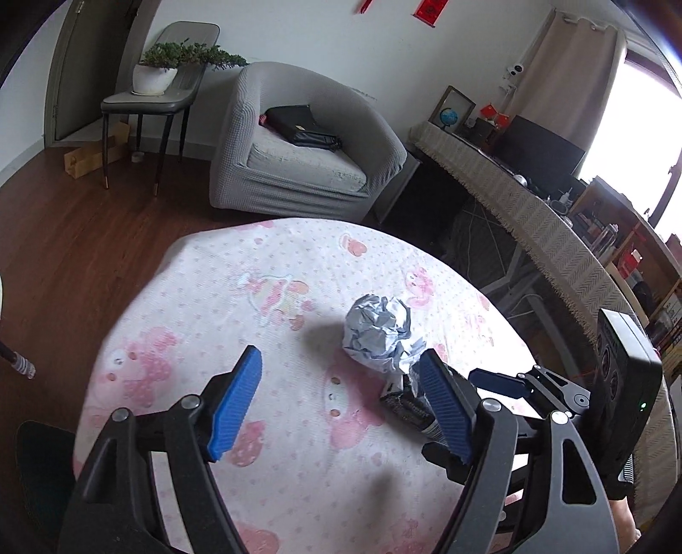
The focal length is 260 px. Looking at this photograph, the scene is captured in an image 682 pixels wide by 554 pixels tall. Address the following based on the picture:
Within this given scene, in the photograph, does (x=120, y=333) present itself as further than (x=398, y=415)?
No

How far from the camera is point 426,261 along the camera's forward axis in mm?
348

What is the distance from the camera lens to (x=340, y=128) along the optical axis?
1.093 metres

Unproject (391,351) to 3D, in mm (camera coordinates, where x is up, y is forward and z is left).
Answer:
(-46, 168, -35)

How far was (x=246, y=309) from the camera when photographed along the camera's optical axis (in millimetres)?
175

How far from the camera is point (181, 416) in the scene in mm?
64

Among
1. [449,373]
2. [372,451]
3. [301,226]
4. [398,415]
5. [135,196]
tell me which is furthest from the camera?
[135,196]

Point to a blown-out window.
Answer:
[635, 141]

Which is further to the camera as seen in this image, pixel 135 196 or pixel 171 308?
pixel 135 196

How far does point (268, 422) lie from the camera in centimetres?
12.9

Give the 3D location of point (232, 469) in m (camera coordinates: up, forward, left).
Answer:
(-0.097, 0.101, 0.055)

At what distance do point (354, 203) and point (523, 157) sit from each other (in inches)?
42.96

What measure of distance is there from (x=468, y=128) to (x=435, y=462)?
5.904 ft

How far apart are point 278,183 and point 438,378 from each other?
2.979 feet

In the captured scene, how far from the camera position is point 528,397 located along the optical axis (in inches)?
6.12

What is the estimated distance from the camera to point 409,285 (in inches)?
11.23

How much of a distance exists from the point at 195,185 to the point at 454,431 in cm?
137.1

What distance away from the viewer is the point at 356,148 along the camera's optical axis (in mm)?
1048
